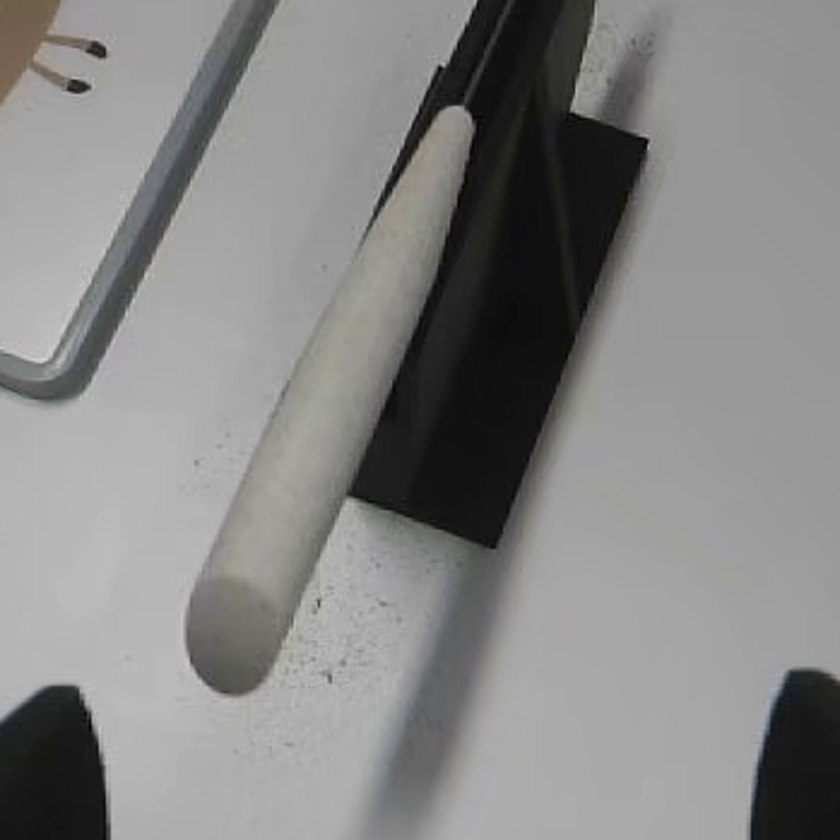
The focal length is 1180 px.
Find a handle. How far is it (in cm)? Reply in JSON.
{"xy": [282, 513], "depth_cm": 21.1}
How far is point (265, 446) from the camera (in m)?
0.216
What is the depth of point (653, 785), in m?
0.348
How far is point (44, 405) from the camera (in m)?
0.373
